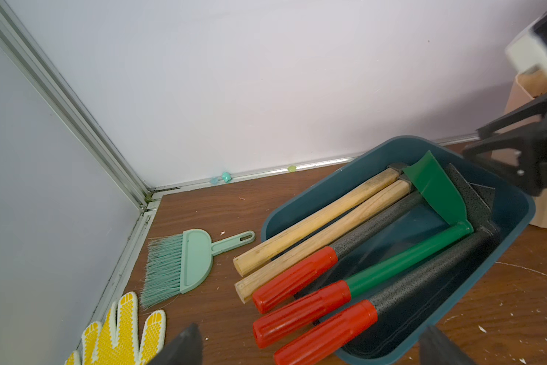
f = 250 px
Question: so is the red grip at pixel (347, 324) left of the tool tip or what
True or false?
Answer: False.

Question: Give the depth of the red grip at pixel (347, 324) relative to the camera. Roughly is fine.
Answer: About 24 cm.

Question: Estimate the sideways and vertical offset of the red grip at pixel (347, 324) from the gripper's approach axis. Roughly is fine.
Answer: 4 cm right, 13 cm down.

